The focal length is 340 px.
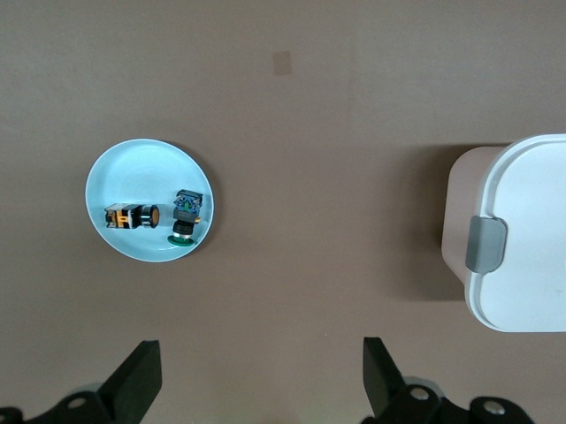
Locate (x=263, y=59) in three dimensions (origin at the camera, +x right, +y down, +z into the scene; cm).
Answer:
(-3.1, -21.2, 46.3)

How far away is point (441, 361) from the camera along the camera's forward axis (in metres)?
0.60

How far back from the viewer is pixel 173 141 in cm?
49.2

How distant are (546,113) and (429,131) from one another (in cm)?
16.9

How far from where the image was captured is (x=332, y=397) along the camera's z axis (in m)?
0.62

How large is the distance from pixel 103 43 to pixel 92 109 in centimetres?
8.9

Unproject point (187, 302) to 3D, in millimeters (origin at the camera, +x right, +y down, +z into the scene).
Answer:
(-161, 143, 563)

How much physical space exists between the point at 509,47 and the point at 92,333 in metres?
0.77

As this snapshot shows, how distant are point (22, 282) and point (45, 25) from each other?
0.39 m

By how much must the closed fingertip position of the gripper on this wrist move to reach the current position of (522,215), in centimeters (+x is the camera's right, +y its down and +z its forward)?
(26.5, -6.2, 20.1)

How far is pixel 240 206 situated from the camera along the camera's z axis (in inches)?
20.46

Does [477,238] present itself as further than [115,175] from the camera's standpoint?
No

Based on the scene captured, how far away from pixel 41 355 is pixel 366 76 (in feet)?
2.29

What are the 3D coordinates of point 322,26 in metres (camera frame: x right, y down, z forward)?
(0.049, -0.252, 0.453)

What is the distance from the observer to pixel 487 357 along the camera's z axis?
1.972 ft

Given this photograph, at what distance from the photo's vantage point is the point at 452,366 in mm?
605

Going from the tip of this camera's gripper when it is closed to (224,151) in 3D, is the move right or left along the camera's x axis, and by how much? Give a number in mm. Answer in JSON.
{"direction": "left", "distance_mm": 79}

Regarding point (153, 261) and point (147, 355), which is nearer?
point (147, 355)

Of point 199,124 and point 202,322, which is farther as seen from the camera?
point 202,322

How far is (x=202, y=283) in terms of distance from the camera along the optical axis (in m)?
0.55

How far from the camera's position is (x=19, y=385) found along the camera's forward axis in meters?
0.60

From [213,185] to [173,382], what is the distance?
36.6 centimetres

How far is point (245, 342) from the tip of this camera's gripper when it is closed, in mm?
452

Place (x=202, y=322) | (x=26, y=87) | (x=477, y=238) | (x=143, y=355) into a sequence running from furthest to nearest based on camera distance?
(x=202, y=322)
(x=26, y=87)
(x=477, y=238)
(x=143, y=355)

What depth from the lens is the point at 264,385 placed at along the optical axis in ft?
2.00

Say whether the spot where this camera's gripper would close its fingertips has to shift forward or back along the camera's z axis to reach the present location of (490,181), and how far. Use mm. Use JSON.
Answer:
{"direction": "forward", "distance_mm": 196}

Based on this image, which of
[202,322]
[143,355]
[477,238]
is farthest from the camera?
[202,322]
